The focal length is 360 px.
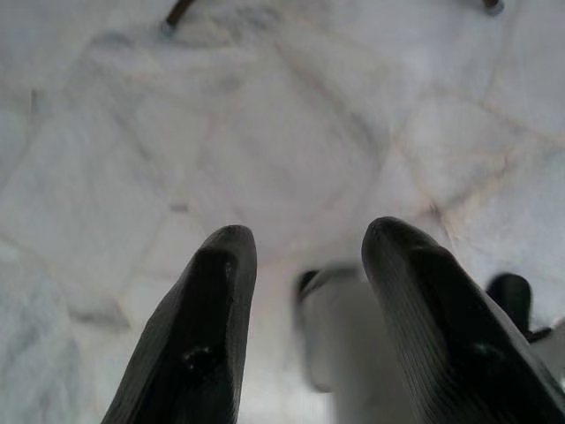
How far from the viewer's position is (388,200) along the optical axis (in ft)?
2.087

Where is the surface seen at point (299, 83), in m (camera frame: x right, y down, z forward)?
(0.026, -0.240, 0.676)

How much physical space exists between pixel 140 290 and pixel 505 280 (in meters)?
0.638

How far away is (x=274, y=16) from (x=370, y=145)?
0.316 metres

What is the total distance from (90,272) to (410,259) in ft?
2.321

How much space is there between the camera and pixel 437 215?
0.629 m

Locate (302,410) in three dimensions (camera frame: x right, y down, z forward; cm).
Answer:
(2.8, 33.0, 59.6)

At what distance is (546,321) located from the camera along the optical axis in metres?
0.602

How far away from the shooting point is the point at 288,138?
26.08 inches

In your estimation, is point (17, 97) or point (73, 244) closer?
point (73, 244)

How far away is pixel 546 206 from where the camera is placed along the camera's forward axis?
62.3 centimetres

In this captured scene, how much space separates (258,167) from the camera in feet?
2.156

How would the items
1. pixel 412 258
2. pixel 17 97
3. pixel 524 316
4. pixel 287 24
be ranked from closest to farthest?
pixel 412 258, pixel 524 316, pixel 287 24, pixel 17 97

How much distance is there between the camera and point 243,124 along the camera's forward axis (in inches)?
26.36

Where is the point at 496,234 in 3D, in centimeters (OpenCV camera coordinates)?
(36.6, 4.0, 62.2)

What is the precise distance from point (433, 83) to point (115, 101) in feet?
2.016

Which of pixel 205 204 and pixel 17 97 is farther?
pixel 17 97

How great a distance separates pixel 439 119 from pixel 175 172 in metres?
0.492

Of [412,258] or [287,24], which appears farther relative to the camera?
[287,24]

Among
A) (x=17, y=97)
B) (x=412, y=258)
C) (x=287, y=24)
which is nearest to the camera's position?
(x=412, y=258)

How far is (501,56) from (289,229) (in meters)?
0.506

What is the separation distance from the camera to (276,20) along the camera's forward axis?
0.695 meters

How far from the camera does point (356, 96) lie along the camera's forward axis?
66.7 centimetres
